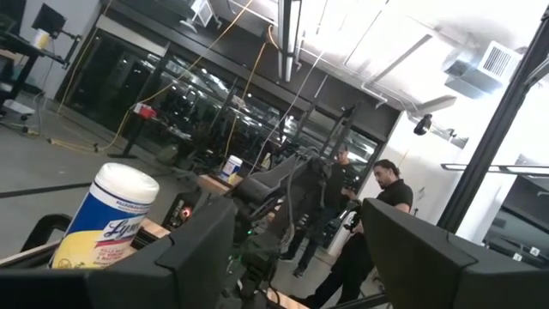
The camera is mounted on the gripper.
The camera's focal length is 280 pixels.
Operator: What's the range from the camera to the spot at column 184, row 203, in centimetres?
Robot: 251.6 centimetres
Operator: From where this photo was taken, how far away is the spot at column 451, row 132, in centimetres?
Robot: 433.9 centimetres
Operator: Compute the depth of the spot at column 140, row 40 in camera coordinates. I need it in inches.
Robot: 188.0 inches
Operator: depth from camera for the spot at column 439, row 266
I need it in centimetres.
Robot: 6.4 centimetres
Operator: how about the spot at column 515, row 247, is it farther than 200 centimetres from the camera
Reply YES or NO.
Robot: YES
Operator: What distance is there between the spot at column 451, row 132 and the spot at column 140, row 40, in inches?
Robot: 212.0 inches
